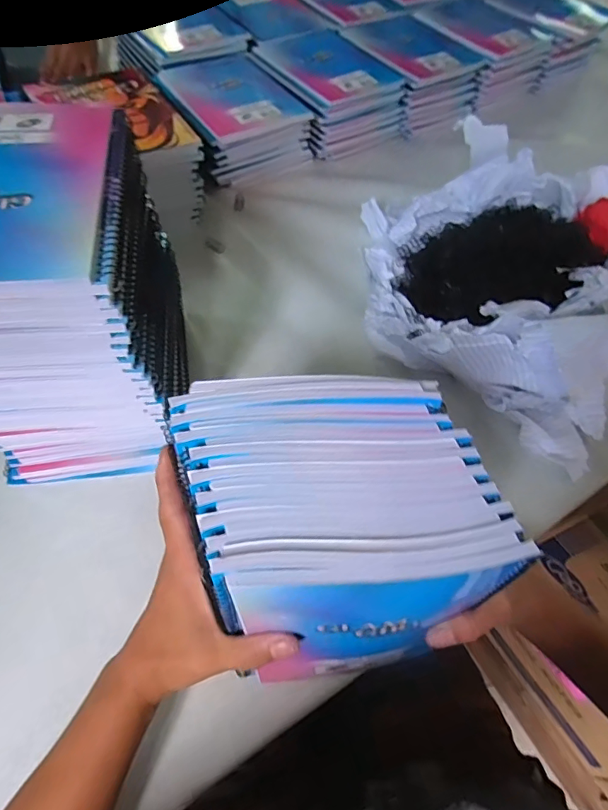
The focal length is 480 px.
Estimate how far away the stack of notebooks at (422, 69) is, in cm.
82.1
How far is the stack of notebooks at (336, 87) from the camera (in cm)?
77.1
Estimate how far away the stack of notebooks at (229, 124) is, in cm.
71.9
